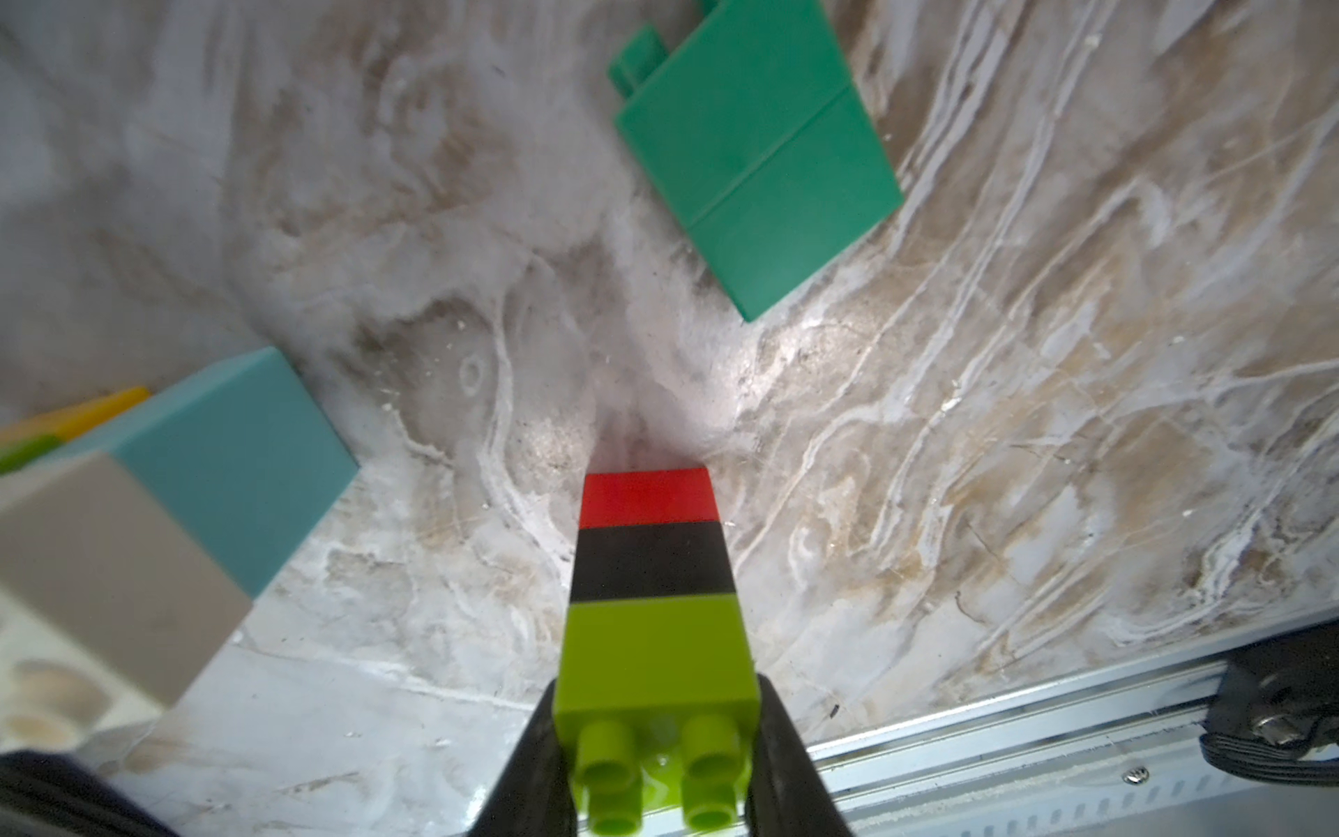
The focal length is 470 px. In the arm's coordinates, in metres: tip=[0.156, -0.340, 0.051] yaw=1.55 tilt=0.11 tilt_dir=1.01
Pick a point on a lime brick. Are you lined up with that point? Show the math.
Lime brick: at (655, 652)
Where the gripper would land: (648, 547)
Gap right in the picture ≈ -0.003 m
Gap up in the picture ≈ 0.025 m, ignoring height (the point only appears below the landing spot because of the viewpoint)
Picture right, in the arm's axes = (cos(yaw), sin(yaw)) = (cos(1.55), sin(1.55)) = (0.021, 1.000)
Picture up, in the arm's axes = (-sin(yaw), cos(yaw)) = (-1.000, 0.021)
Move = gap right × picture right + gap up × picture up = -0.003 × (0.021, 1.000) + 0.025 × (-1.000, 0.021) = (-0.025, -0.002) m
Target = tip + move = (0.156, -0.340) + (-0.025, -0.002) = (0.131, -0.342) m
Length of the move = √((-0.025)² + (-0.002)²) = 0.025 m
Lined up (within 0.02 m)? 0.025 ≥ 0.02, so no
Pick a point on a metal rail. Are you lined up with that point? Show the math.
Metal rail: at (1015, 732)
Where the gripper would land: (648, 547)
Gap right in the picture ≈ 0.148 m
Gap up in the picture ≈ -0.102 m
Picture right, in the arm's axes = (cos(yaw), sin(yaw)) = (cos(1.55), sin(1.55)) = (0.021, 1.000)
Picture up, in the arm's axes = (-sin(yaw), cos(yaw)) = (-1.000, 0.021)
Move = gap right × picture right + gap up × picture up = 0.148 × (0.021, 1.000) + (-0.102) × (-1.000, 0.021) = (0.105, 0.146) m
Target = tip + move = (0.156, -0.340) + (0.105, 0.146) = (0.261, -0.194) m
Length of the move = √(0.105² + 0.146²) = 0.180 m
Lined up (within 0.02 m)? 0.180 ≥ 0.02, so no
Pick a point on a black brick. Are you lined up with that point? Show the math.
Black brick: at (650, 561)
Where the gripper would land: (648, 547)
Gap right in the picture ≈ -0.002 m
Gap up in the picture ≈ 0.025 m, ignoring height (the point only appears below the landing spot because of the viewpoint)
Picture right, in the arm's axes = (cos(yaw), sin(yaw)) = (cos(1.55), sin(1.55)) = (0.021, 1.000)
Picture up, in the arm's axes = (-sin(yaw), cos(yaw)) = (-1.000, 0.021)
Move = gap right × picture right + gap up × picture up = -0.002 × (0.021, 1.000) + 0.025 × (-1.000, 0.021) = (-0.025, -0.001) m
Target = tip + move = (0.156, -0.340) + (-0.025, -0.001) = (0.131, -0.341) m
Length of the move = √((-0.025)² + (-0.001)²) = 0.025 m
Lined up (within 0.02 m)? 0.025 ≥ 0.02, so no
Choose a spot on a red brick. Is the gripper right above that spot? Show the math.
Red brick: at (647, 496)
Where the gripper would land: (648, 547)
Gap right in the picture ≈ -0.001 m
Gap up in the picture ≈ 0.026 m
Picture right, in the arm's axes = (cos(yaw), sin(yaw)) = (cos(1.55), sin(1.55)) = (0.021, 1.000)
Picture up, in the arm's axes = (-sin(yaw), cos(yaw)) = (-1.000, 0.021)
Move = gap right × picture right + gap up × picture up = -0.001 × (0.021, 1.000) + 0.026 × (-1.000, 0.021) = (-0.026, 0.000) m
Target = tip + move = (0.156, -0.340) + (-0.026, 0.000) = (0.130, -0.340) m
Length of the move = √((-0.026)² + 0.000²) = 0.026 m
Lined up (within 0.02 m)? 0.026 ≥ 0.02, so no
